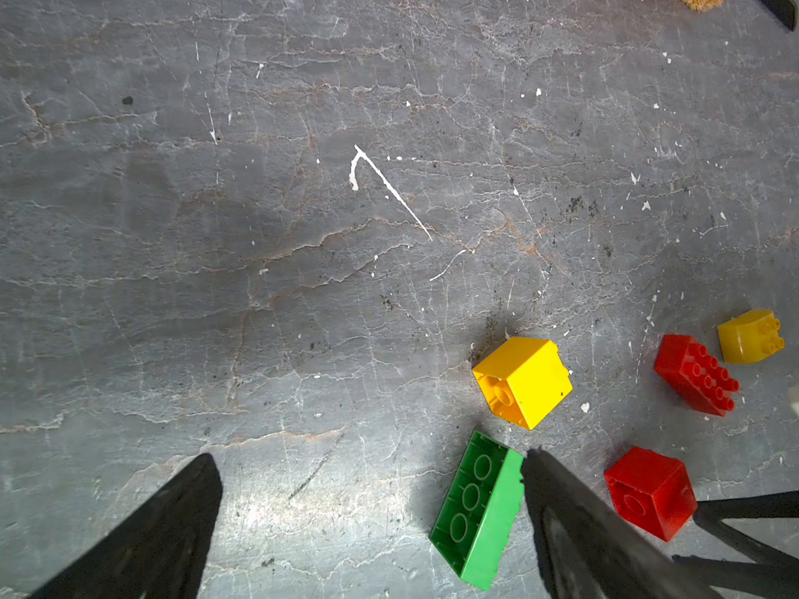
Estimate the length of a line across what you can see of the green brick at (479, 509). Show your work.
Physical span ≈ 3.7 cm
Endpoints: (447, 496), (512, 523)
Apparent span = sqrt((512 - 447)^2 + (523 - 496)^2) = 70 px
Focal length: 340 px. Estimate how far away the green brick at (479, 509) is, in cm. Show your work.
Distance from the camera = focal length * physical span / apparent span = 340 * 3.7 / 70 = 18.0 cm
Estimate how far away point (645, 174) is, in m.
0.28
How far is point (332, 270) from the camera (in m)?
0.18
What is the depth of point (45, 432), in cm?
13.8
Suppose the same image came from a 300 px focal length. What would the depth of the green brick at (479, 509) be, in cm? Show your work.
Distance from the camera = focal length * physical span / apparent span = 300 * 3.7 / 70 = 15.9 cm
